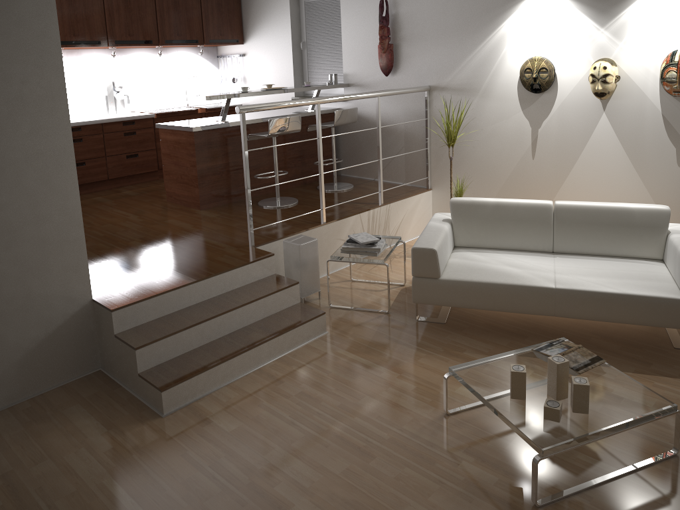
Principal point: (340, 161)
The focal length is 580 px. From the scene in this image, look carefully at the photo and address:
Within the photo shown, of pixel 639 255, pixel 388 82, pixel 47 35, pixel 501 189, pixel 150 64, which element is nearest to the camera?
pixel 47 35

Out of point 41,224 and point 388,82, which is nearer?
point 41,224

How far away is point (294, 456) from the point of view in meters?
2.70

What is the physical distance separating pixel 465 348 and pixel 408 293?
927mm

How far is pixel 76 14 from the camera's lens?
612 centimetres

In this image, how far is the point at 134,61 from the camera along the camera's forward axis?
23.9 ft

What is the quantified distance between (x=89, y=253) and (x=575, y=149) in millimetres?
3953

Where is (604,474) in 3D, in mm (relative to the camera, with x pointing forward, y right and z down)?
(2498, 1137, 1342)

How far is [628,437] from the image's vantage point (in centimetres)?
272

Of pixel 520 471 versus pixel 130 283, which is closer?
pixel 520 471

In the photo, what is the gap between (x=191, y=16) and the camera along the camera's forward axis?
710 cm

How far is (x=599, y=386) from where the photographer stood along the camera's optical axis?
271 cm

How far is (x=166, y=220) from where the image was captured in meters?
5.16

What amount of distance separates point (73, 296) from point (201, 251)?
104cm

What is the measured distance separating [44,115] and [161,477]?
1949mm

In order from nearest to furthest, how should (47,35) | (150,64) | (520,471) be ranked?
(520,471)
(47,35)
(150,64)

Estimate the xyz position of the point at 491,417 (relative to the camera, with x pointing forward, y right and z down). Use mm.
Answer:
(2921, 759, 1283)

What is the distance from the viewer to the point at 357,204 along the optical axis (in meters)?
5.43

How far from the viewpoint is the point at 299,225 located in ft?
15.9

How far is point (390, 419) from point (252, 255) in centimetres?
161

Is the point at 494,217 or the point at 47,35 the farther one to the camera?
the point at 494,217

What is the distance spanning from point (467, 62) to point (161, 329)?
358cm

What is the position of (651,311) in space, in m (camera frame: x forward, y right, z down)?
(3.37, 1.81, 0.87)
